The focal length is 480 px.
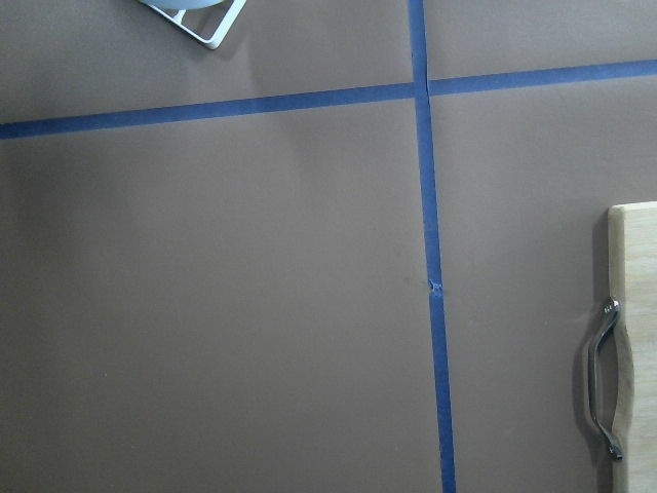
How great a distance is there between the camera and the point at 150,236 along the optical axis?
0.33 meters

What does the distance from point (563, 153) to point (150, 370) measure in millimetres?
319

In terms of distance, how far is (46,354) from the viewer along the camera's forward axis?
13.17 inches

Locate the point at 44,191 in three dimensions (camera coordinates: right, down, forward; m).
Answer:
(-0.192, -0.039, 0.321)

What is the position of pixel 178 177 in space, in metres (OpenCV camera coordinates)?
(-0.101, -0.048, 0.320)

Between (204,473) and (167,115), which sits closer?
(167,115)

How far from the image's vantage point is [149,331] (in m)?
0.33

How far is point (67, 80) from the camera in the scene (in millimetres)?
313

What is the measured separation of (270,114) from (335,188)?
0.212 ft

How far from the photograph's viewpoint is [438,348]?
0.33m

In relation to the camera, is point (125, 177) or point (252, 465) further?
point (252, 465)

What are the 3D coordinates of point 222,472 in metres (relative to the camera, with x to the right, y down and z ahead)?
(-0.077, 0.162, 0.345)

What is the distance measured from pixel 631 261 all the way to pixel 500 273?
83 millimetres

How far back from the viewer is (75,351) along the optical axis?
33.4 centimetres

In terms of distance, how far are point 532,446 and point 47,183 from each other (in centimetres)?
38.4

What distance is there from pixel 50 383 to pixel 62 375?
0.41 inches

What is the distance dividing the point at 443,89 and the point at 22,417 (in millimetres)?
372

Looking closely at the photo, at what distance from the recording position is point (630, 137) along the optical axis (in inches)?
12.47

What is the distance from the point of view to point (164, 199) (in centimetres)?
32.2

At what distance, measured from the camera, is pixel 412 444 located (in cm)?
34.2
